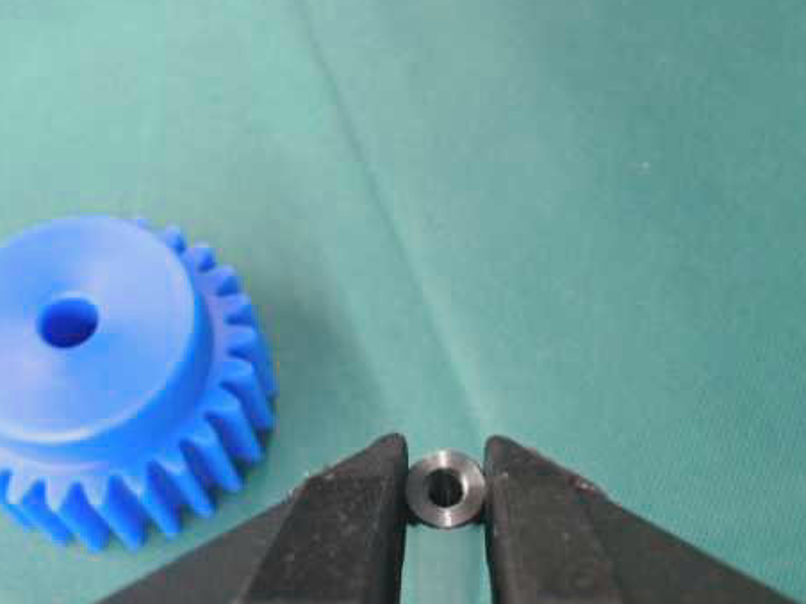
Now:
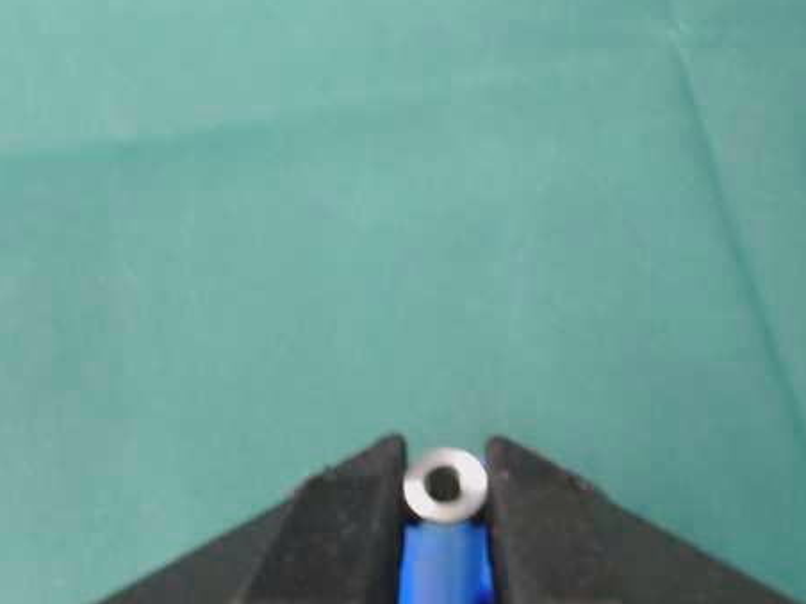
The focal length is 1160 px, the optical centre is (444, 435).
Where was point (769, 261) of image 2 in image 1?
[350, 67]
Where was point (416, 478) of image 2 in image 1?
moved
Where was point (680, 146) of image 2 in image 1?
out of view
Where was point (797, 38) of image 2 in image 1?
out of view
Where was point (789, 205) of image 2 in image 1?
[365, 23]
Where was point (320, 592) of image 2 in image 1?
on the gripper
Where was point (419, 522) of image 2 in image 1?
moved
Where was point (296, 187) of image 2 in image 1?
out of view
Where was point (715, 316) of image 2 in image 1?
[307, 113]
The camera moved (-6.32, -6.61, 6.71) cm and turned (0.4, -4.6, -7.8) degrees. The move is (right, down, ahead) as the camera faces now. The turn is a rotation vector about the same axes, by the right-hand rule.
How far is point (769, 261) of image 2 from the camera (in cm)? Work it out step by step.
Same point in image 1: (350, 67)
Lens distortion: small
Without the rotation = (350, 67) rotated by (-0.4, 4.6, 7.8) degrees = (493, 73)
Disparity in x = 493 - 769 = -276 px
Pixels from centre = 493 - 444 = 49 px
Depth = (focal length × move right - pixels from centre × move ahead) / disparity = (1160 × (-6.32) - 49 × 6.71) / (-276) = (-7331.2 - 328.79) / (-276) = -7659.99 / (-276) = 27.8 cm
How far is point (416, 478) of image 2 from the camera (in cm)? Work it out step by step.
Same point in image 1: it moved, so can't triangulate
Depth ≈ 14.0 cm
